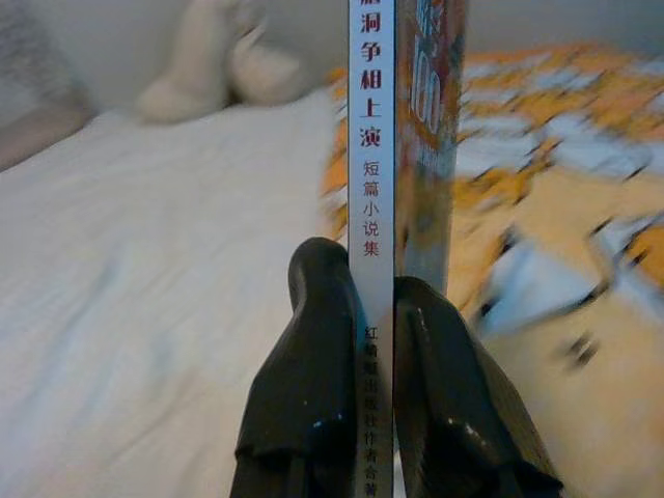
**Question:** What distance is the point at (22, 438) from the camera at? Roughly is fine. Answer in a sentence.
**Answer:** The depth is 33 cm.

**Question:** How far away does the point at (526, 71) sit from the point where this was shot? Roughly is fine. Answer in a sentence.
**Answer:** It's roughly 105 cm from the lens.

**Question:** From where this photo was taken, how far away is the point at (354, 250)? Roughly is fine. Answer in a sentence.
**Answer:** I'd estimate 8 cm.

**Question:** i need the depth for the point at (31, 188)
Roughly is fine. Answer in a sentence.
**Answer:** It's about 85 cm away.

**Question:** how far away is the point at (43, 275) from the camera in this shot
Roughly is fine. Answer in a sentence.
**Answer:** It's 53 cm away.

